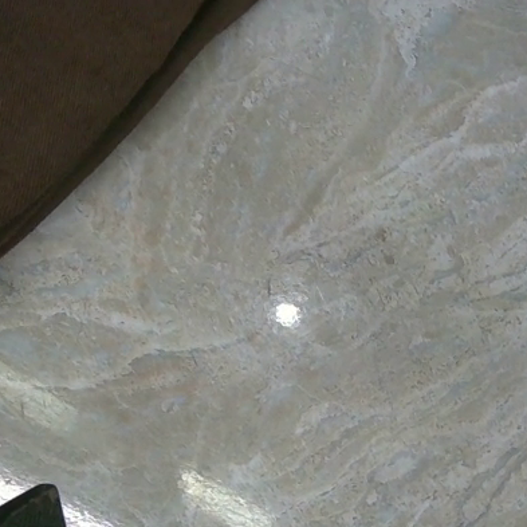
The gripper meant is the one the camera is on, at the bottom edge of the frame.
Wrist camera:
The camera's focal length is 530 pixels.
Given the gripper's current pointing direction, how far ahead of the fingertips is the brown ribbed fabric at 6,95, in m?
about 0.155 m

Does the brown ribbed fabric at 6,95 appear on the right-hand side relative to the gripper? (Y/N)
N

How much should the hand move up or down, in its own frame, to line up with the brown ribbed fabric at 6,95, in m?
up 0.062 m

